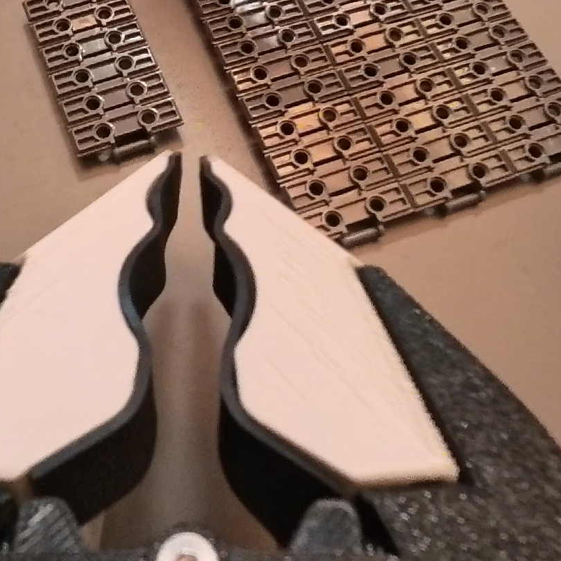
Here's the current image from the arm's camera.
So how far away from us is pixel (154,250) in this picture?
Around 0.100 metres.
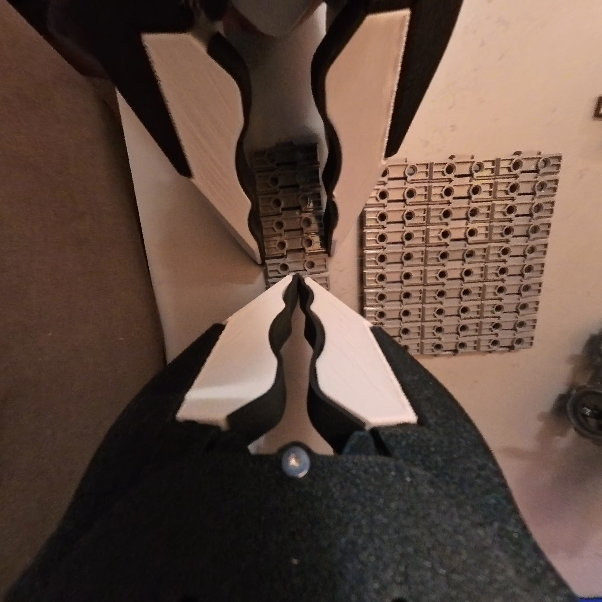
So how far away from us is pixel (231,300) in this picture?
Around 0.165 metres.
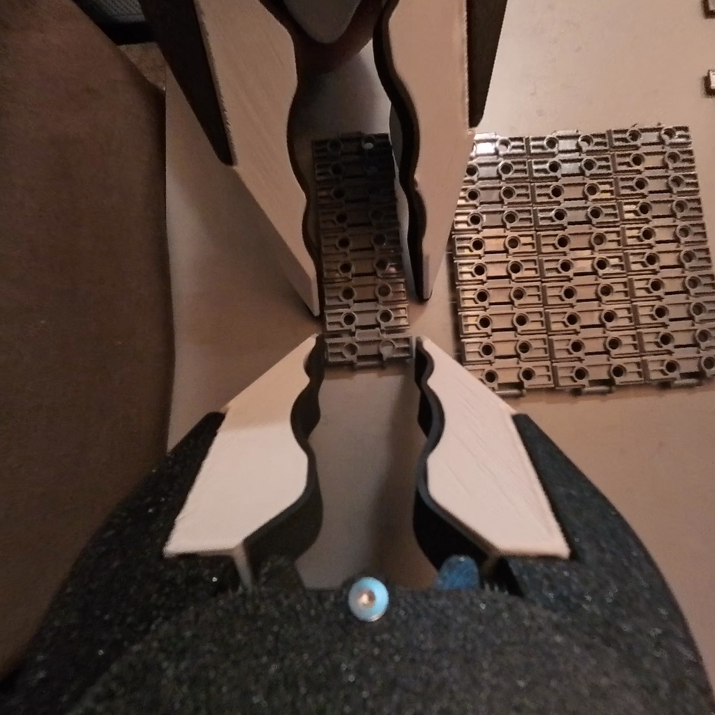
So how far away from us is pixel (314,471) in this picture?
Around 0.077 metres.
